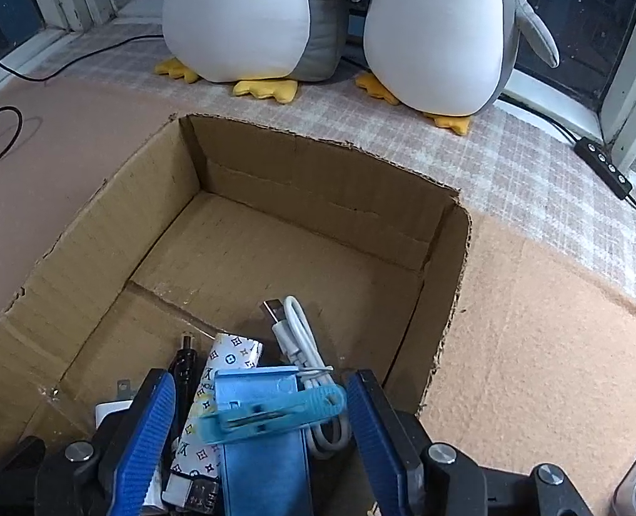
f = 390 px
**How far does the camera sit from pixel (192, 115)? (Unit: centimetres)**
About 20.2 centimetres from the camera.

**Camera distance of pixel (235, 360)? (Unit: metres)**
Somewhere near 0.163 metres.

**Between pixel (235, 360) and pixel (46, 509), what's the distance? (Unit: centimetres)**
roughly 11.8 centimetres

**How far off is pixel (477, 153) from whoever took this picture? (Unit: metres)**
Close to 0.287 metres.

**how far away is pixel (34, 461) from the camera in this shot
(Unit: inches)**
Looks like 5.2 inches.

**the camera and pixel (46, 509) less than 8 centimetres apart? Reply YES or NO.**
YES

